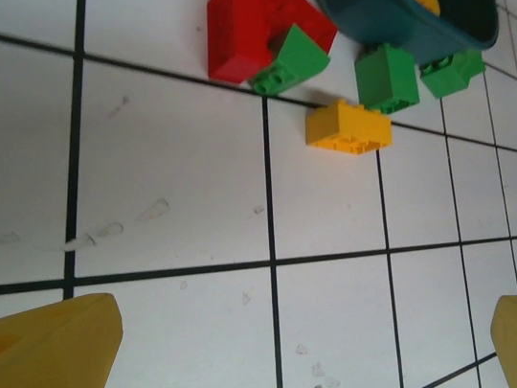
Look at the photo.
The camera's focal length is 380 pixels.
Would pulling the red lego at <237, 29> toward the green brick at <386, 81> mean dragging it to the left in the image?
No.
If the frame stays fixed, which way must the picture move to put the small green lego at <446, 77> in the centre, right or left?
Left.
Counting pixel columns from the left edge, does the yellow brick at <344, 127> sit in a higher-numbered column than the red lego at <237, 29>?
Yes.
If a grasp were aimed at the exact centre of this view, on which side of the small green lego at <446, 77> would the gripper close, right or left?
Left.
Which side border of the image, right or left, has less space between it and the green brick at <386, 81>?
Right.
